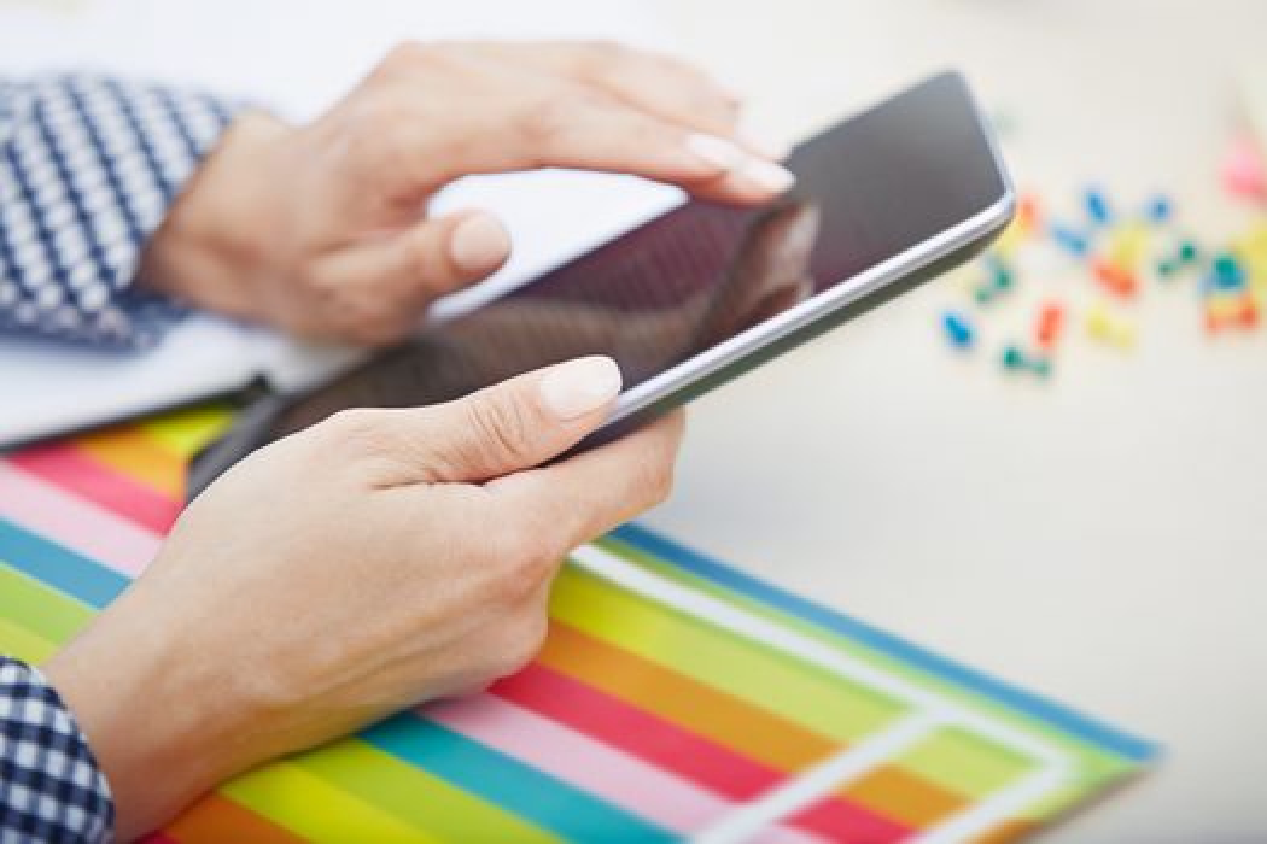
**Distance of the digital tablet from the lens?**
40.5 centimeters

